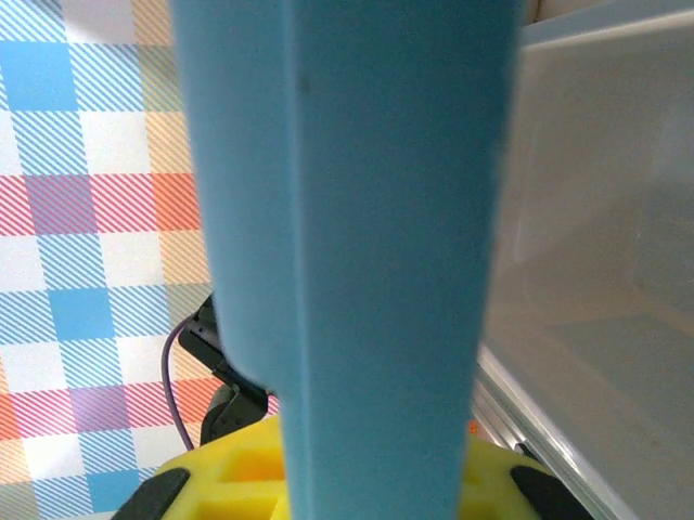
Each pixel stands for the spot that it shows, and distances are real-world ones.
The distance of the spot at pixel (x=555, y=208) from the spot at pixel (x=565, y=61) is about 12.0 centimeters.
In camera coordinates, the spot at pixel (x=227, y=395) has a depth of 42.4 centimeters.
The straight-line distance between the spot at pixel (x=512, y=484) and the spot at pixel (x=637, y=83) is 39.1 centimeters.
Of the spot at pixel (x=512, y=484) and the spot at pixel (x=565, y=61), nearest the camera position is the spot at pixel (x=512, y=484).
